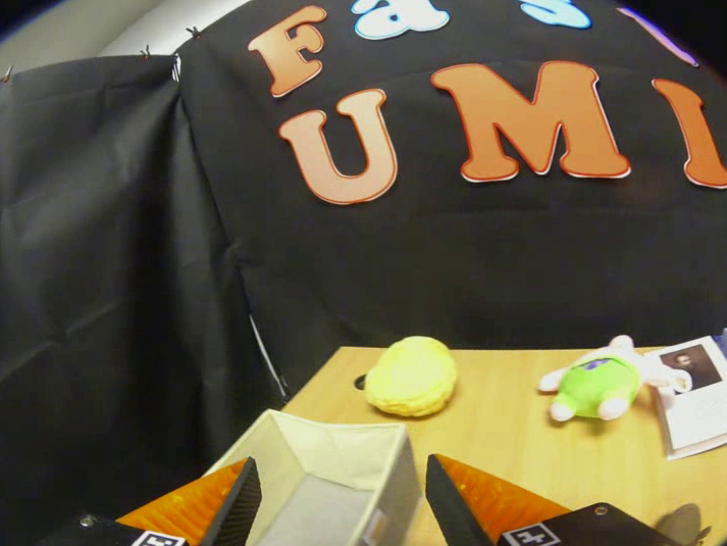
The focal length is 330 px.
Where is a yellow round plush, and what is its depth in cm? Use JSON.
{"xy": [410, 380], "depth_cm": 50.6}
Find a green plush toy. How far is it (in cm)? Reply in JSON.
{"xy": [596, 385], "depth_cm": 34.6}
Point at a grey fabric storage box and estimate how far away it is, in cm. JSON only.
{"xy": [338, 472], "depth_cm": 40.5}
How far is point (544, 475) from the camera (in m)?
0.344
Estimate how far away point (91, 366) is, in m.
0.642
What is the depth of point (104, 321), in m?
0.681
